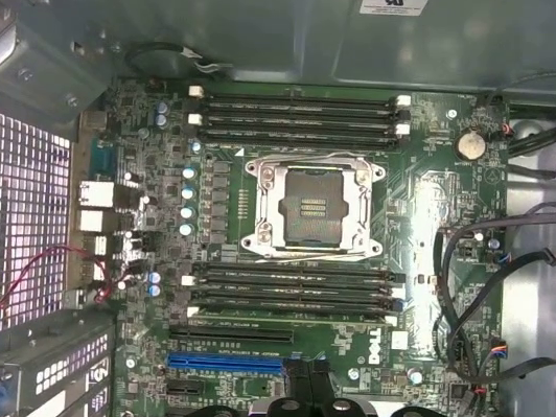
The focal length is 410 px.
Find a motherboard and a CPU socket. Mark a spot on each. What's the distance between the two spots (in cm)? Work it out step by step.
Motherboard: pixel (275, 242), depth ≈ 29.8 cm
CPU socket: pixel (313, 199), depth ≈ 30.2 cm
Gap across the image ≈ 4.2 cm
Depth gap = 30.2 − 29.8 = 0.4 cm
Straight-line distance = √(gap across the image² + depth gap²) = √(4.2² + 0.4²) = 4.2 cm
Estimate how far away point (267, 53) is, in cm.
26.4
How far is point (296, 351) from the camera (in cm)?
30.3
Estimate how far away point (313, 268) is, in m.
0.303
